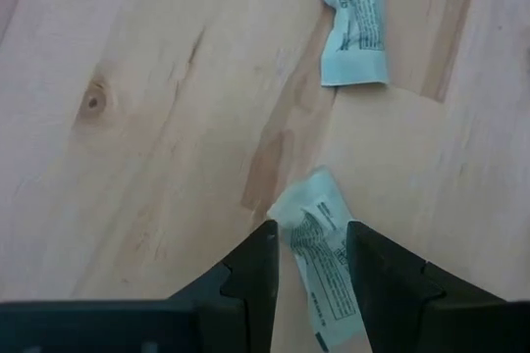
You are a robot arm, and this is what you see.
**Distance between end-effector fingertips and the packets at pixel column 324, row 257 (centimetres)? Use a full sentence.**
The packets at pixel column 324, row 257 sits 1.2 centimetres from the gripper's fingertips.

